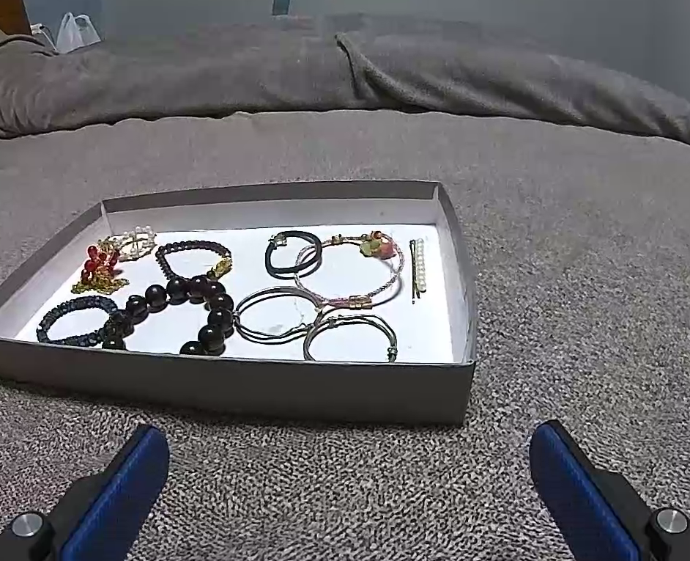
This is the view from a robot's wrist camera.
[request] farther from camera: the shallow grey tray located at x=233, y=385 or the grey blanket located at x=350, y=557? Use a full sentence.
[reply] Of the shallow grey tray located at x=233, y=385 and the grey blanket located at x=350, y=557, the one with the larger depth is the shallow grey tray.
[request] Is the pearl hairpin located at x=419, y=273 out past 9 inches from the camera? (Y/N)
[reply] Y
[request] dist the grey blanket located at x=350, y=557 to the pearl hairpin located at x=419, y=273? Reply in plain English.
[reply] Straight-line distance, the grey blanket located at x=350, y=557 to the pearl hairpin located at x=419, y=273: 7.2 inches.
